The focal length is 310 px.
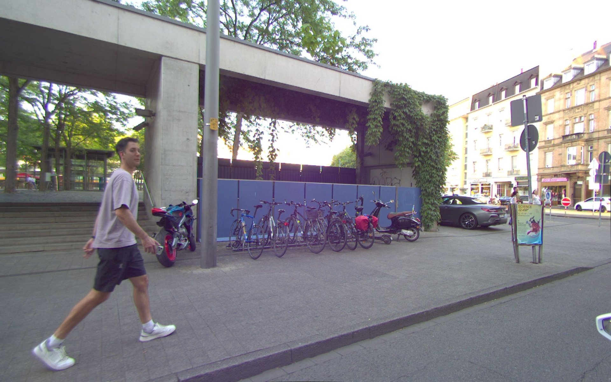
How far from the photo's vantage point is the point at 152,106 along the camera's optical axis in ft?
25.3

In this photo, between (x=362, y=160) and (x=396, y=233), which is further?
(x=362, y=160)

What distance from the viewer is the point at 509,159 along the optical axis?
51.5 meters

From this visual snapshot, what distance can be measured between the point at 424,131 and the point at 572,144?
4093 centimetres

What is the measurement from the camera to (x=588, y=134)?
3888 cm

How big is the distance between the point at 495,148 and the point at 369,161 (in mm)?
50013

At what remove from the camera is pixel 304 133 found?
2154 cm

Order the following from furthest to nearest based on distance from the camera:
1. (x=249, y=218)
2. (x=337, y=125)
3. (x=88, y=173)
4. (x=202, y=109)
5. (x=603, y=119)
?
(x=603, y=119) > (x=337, y=125) > (x=249, y=218) > (x=202, y=109) > (x=88, y=173)

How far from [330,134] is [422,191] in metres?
4.91

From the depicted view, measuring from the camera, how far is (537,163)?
46.1m

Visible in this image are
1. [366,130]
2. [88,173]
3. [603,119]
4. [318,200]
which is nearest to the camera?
[88,173]

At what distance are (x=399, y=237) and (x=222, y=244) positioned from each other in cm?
518

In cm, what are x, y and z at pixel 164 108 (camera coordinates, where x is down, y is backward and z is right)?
(-181, -695, -319)

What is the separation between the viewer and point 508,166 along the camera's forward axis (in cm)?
5149

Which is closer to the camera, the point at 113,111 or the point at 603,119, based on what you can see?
the point at 113,111

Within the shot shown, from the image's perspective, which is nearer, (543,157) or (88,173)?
(88,173)

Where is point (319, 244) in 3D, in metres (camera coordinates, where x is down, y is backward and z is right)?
(1.11, -7.08, 0.25)

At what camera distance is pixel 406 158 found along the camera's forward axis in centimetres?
1132

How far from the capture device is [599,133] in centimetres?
3745

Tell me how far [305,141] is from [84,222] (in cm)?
1902

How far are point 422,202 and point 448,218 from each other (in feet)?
9.87

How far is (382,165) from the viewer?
46.4 feet

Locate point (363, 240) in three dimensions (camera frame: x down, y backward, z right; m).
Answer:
(1.14, -7.81, 1.40)
